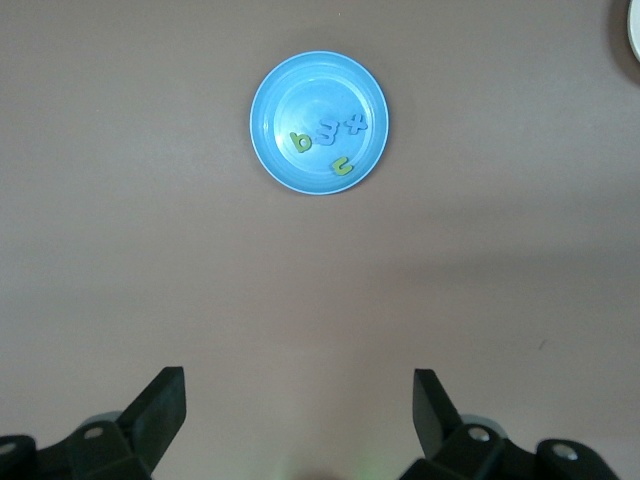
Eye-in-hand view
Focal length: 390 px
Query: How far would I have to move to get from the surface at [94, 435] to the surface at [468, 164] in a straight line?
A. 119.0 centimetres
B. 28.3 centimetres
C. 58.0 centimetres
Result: C
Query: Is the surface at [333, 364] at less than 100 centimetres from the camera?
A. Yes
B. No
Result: A
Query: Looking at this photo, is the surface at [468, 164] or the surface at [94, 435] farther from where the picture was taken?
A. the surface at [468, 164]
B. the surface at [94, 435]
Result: A
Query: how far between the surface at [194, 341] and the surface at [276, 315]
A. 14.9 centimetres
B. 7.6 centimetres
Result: A
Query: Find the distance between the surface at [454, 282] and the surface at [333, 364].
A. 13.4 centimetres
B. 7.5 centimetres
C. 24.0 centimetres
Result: C
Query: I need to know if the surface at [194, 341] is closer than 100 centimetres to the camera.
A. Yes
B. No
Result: A
